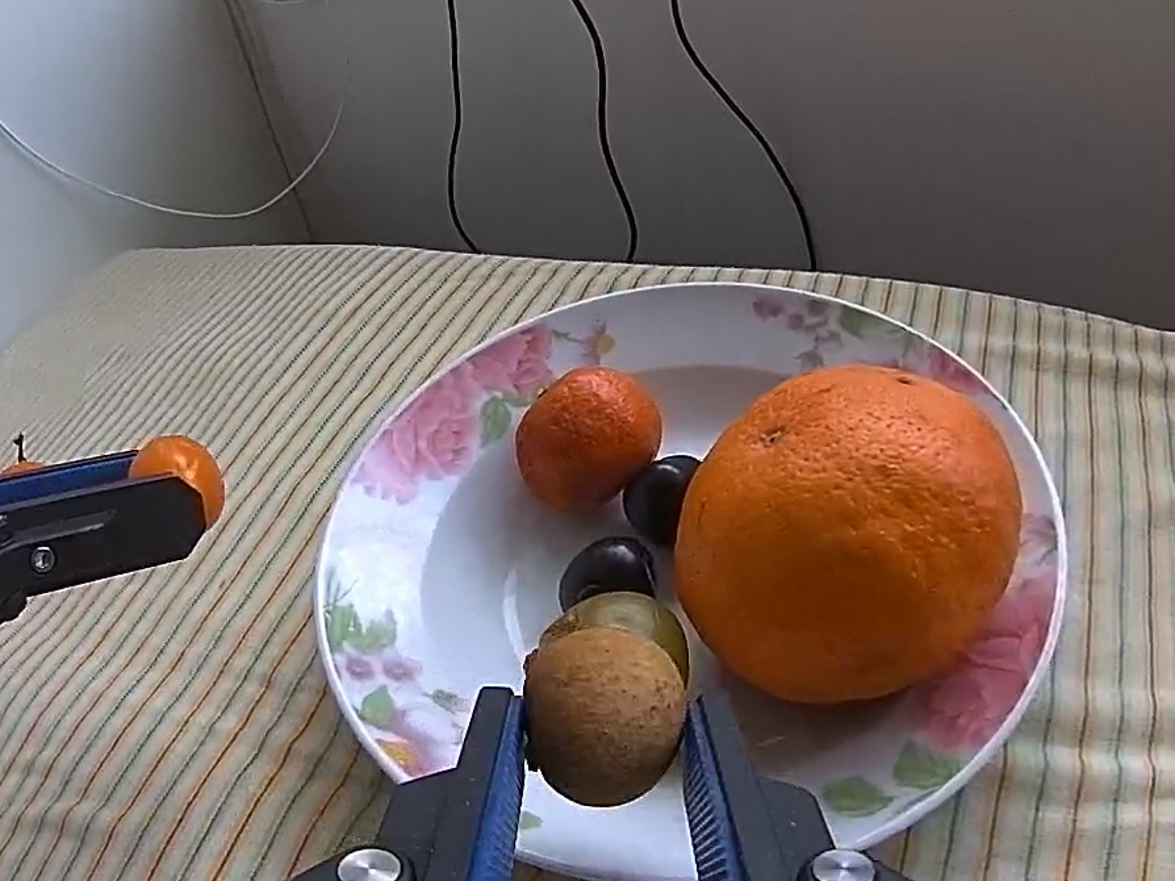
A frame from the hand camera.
<question>i need the depth for the white floral plate located at [439, 562]
In inches, please. Leave out the unit.</question>
<answer>8.2</answer>
<question>To pick up the small brown fruit located at [599, 692], how wide is it across (inches)? Leave out the unit.</question>
<answer>0.9</answer>
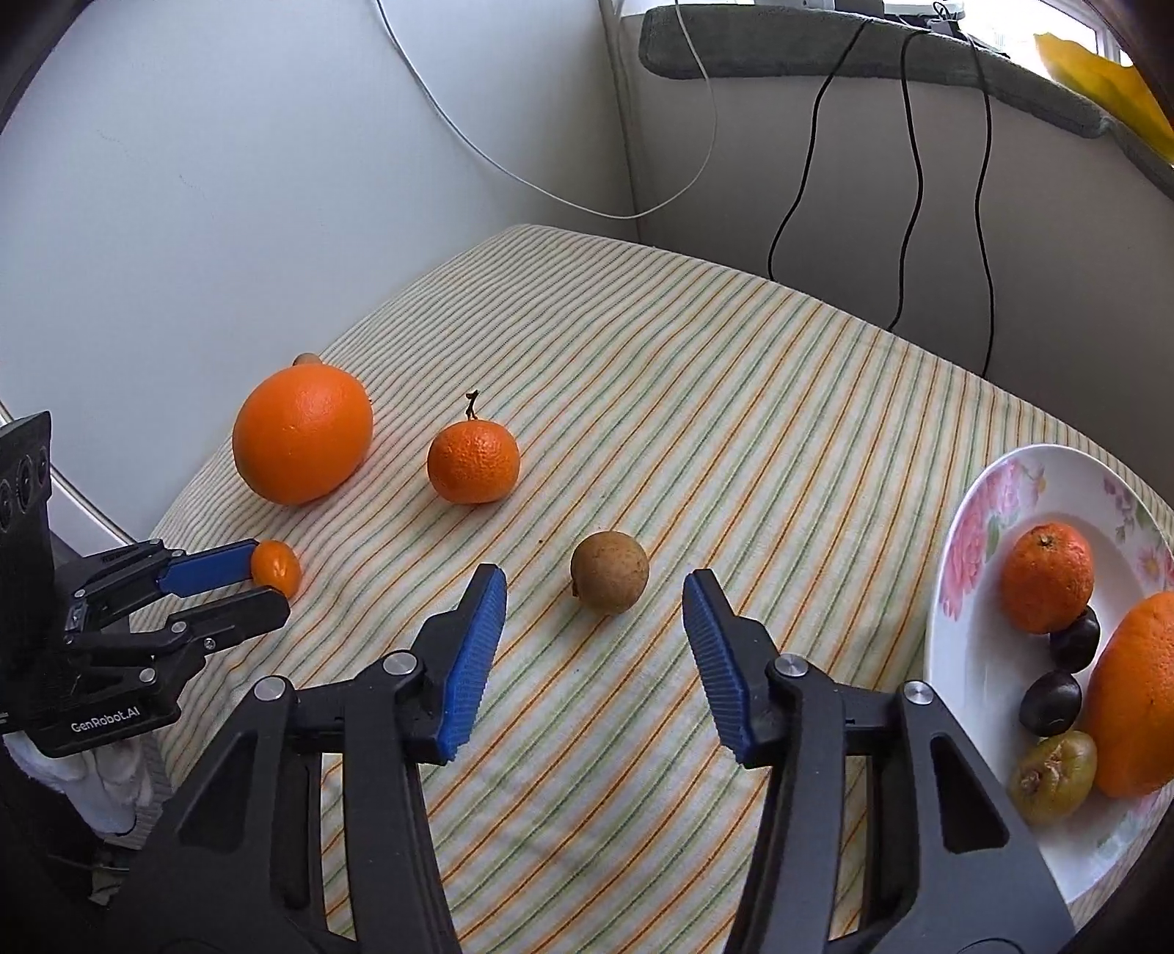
<question>i need the depth for the small brown fruit located at [609, 564]
In inches, please. Leave out the unit.</question>
<answer>5.2</answer>
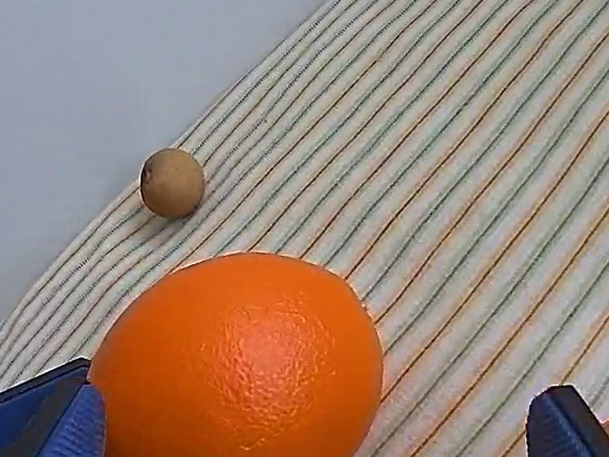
<question>i need the depth for the small brown fruit located at [170, 185]
In inches, please. Leave out the unit.</question>
<answer>9.1</answer>
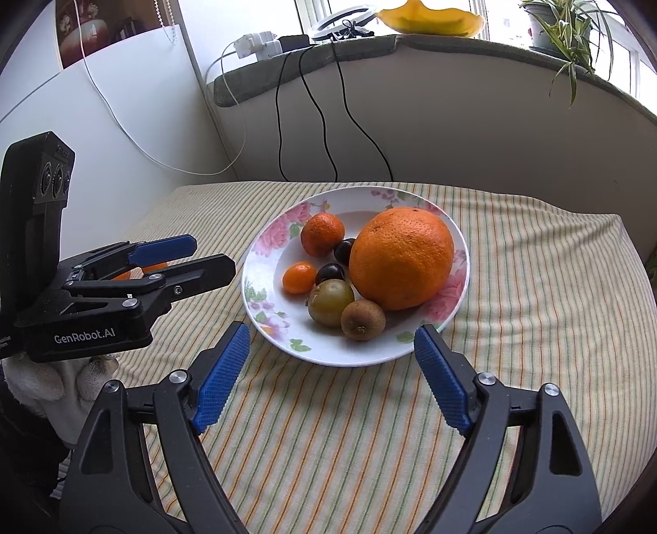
<question>i need the depth for the white floral plate located at [281, 318]
In inches, please. Leave out the unit.</question>
<answer>6.8</answer>
